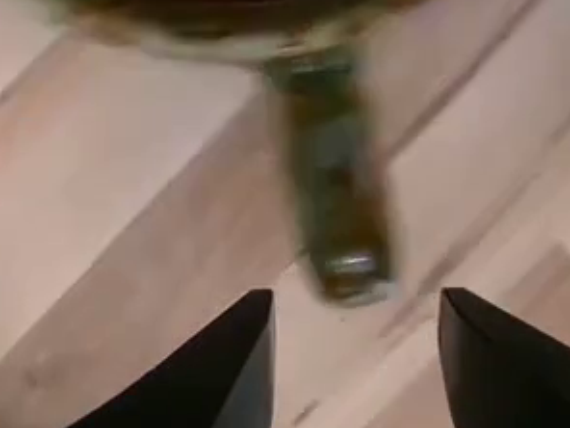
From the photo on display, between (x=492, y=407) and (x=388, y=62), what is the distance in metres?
0.13

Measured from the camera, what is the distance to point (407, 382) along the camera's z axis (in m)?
0.20

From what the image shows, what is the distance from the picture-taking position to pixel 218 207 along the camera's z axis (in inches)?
7.66

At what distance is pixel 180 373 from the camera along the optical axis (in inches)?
2.86

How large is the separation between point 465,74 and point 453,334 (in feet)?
0.38

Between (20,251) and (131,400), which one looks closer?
(131,400)

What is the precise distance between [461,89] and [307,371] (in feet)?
0.34

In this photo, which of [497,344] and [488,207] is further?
[488,207]

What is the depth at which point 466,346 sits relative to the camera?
0.09m

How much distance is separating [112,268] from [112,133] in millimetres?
42

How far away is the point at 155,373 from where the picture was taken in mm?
73

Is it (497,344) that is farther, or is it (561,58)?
(561,58)

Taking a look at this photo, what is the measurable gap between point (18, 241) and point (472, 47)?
0.500 ft

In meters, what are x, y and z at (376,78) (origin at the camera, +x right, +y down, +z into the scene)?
(0.028, -0.041, 0.189)

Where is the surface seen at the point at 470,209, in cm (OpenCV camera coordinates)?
(5.9, -0.2, 19.6)

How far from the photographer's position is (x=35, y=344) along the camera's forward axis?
0.20m

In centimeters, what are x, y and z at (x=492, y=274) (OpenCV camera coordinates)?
(6.7, 2.0, 19.9)

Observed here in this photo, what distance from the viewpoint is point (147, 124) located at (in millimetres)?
190

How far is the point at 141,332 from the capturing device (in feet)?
0.66

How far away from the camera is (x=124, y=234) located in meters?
0.20

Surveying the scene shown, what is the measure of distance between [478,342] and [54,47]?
0.15 meters
